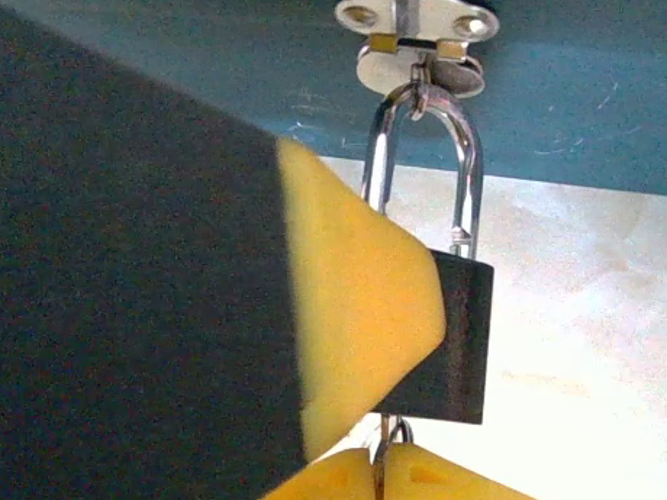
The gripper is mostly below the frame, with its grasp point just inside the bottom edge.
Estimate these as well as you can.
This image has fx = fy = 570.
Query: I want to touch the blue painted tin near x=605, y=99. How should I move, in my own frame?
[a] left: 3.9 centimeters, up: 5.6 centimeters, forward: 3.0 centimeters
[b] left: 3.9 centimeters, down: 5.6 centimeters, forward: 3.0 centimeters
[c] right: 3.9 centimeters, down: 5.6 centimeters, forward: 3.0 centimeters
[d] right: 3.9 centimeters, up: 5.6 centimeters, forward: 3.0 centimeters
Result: d
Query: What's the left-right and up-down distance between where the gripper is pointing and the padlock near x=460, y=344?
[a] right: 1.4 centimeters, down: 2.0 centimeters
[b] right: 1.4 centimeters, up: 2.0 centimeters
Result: b
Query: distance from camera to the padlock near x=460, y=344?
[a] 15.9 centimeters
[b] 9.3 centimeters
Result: b
